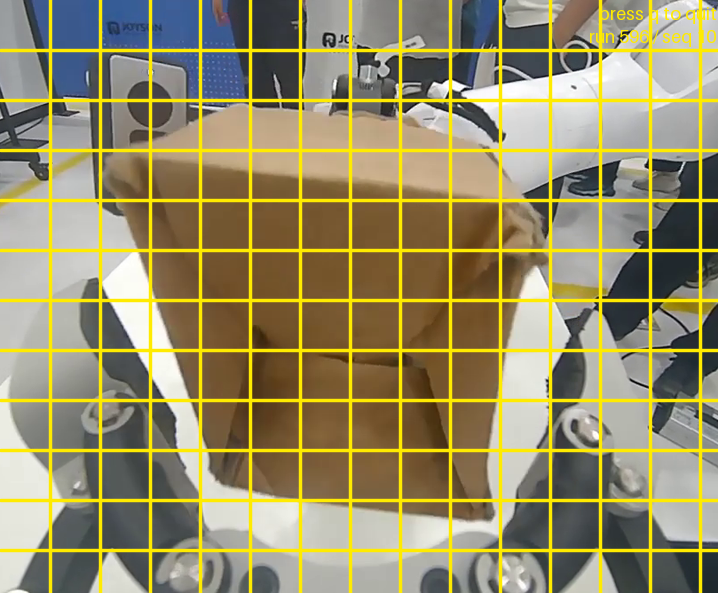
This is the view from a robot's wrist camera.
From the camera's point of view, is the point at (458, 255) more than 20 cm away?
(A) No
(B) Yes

A

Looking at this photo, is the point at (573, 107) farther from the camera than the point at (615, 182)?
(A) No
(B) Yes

A

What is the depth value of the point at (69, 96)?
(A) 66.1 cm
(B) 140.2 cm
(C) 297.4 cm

C

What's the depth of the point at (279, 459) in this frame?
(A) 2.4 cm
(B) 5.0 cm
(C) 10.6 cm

C

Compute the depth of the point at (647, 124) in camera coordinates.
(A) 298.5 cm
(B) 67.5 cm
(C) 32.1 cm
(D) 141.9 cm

C

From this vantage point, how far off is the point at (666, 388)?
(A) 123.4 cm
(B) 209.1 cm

A

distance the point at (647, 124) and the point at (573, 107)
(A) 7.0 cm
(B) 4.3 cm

A

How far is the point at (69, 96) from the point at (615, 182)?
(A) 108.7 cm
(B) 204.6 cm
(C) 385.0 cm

C

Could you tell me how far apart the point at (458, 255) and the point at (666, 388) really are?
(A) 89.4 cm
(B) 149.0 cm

B

